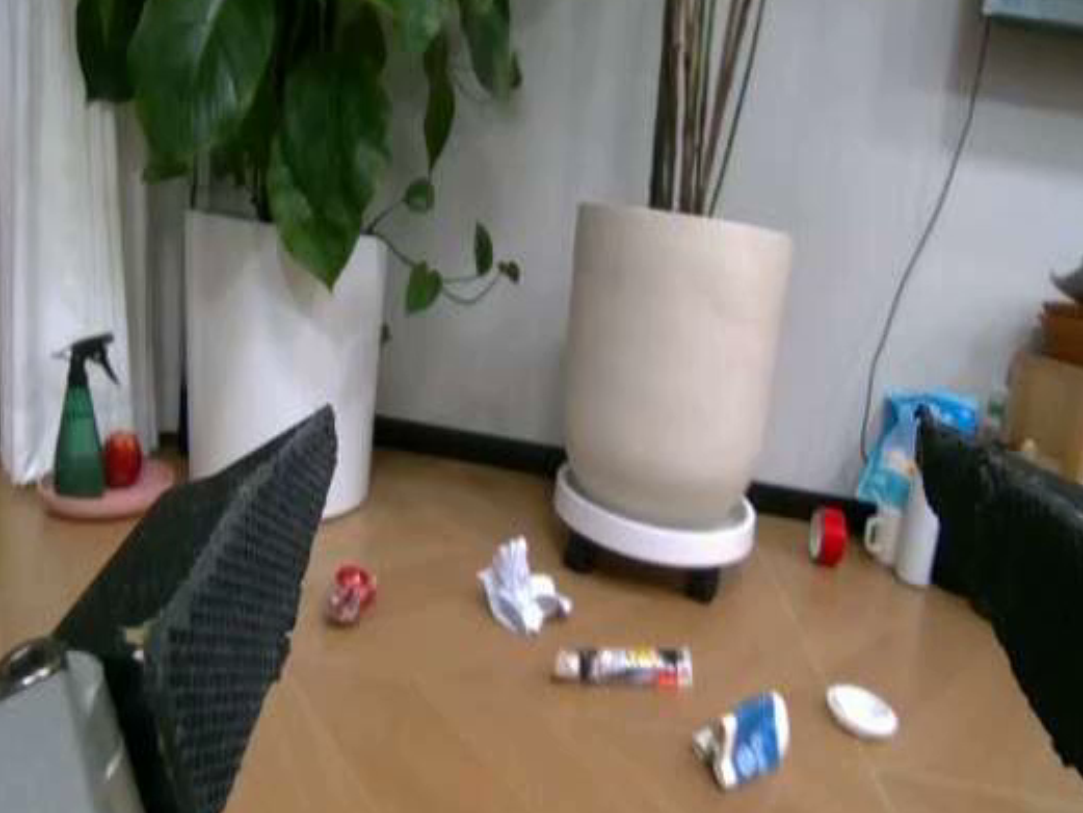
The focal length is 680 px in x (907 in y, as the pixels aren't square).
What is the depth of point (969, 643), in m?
1.211
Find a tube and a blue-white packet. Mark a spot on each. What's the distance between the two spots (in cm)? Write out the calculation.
Tube: pixel (622, 668), depth ≈ 94.7 cm
Blue-white packet: pixel (738, 735), depth ≈ 81.4 cm
Difference across the image ≈ 13.0 cm
Depth difference = 94.7 − 81.4 = 13.3 cm
Distance = √(difference across the image² + depth difference²) = √(13.0² + 13.3²) = 18.6 cm
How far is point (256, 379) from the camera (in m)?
1.185
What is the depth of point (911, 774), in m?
0.872
